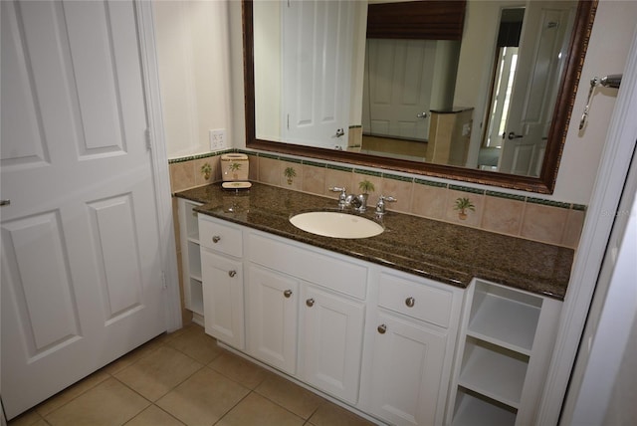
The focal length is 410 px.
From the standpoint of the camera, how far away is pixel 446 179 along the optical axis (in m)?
1.76

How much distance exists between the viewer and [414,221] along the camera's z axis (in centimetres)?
181

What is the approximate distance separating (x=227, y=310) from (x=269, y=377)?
390mm

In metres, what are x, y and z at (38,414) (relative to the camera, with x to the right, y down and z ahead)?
(-1.19, 0.86, 1.74)

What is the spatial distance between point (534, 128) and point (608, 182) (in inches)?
23.0

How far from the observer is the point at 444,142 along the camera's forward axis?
1.75 meters

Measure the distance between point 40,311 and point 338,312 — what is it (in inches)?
48.1

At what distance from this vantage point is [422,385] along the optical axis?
1.50 m

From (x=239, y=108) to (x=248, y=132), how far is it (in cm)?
14

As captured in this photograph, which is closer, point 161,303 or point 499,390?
point 499,390

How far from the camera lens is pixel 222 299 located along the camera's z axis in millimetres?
1998

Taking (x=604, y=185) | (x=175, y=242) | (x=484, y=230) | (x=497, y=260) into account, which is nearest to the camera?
(x=604, y=185)

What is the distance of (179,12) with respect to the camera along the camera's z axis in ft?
6.32

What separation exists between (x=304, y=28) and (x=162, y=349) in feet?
6.09

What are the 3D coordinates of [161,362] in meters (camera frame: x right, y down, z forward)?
(-0.80, 0.76, 2.08)

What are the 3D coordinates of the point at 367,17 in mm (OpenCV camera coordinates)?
(226, -896, 1873)

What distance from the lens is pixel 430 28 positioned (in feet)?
5.62

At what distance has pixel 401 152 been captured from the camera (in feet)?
6.15

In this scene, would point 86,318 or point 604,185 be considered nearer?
point 604,185

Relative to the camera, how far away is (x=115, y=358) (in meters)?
2.05

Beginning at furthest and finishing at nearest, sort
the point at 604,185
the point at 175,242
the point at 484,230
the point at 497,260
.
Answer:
the point at 175,242, the point at 484,230, the point at 497,260, the point at 604,185

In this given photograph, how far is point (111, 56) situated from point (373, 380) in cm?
171

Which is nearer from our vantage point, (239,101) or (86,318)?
(86,318)
